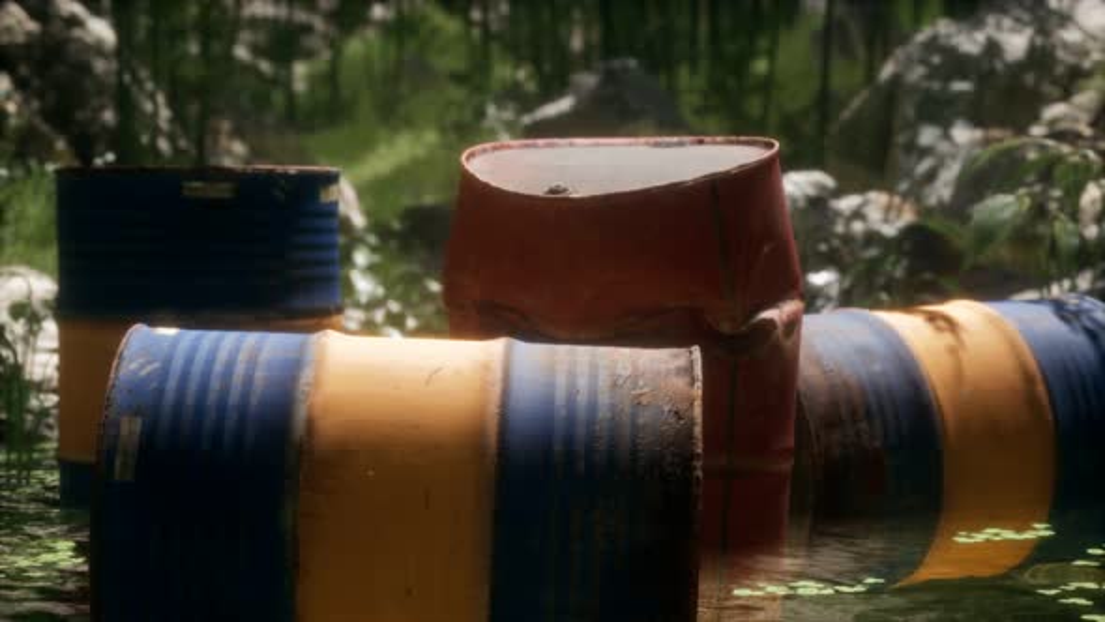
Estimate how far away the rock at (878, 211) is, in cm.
757.0
